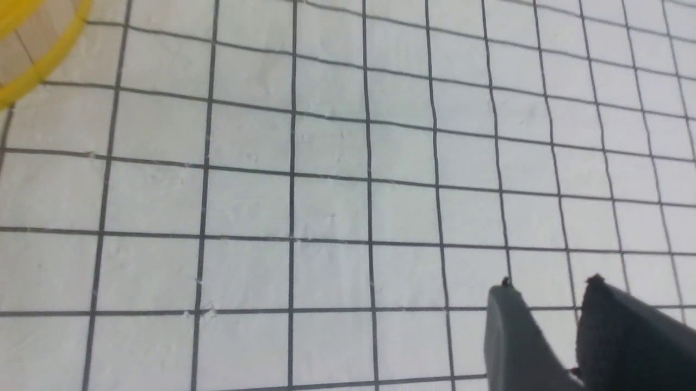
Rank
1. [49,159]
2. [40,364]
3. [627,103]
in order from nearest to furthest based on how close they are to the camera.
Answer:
[40,364]
[49,159]
[627,103]

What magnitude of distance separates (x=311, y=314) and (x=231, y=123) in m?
0.119

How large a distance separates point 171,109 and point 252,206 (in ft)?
0.231

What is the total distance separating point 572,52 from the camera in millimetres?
394

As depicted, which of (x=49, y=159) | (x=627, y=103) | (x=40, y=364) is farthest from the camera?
(x=627, y=103)

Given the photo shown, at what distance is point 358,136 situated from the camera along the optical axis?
0.311m

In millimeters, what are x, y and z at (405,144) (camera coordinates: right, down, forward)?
(31, -39, 321)

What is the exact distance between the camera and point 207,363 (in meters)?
0.248

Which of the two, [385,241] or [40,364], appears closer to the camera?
[40,364]

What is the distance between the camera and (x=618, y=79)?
402 mm

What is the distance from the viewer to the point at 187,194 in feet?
0.878

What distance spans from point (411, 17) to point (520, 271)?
19.2cm

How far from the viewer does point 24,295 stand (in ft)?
0.756

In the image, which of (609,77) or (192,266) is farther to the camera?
(609,77)

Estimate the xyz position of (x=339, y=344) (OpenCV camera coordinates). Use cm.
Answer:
(-1.0, 7.7, 27.2)

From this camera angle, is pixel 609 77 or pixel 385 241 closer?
pixel 385 241

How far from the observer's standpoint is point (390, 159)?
0.314 meters

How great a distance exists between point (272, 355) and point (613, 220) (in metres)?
0.261

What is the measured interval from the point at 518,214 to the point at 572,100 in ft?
0.368

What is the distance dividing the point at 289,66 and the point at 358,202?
0.096 meters

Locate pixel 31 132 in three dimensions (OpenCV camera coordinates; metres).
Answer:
(-0.166, -0.037, 0.251)

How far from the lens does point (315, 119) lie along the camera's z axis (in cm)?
30.5

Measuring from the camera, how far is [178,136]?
27.5 centimetres
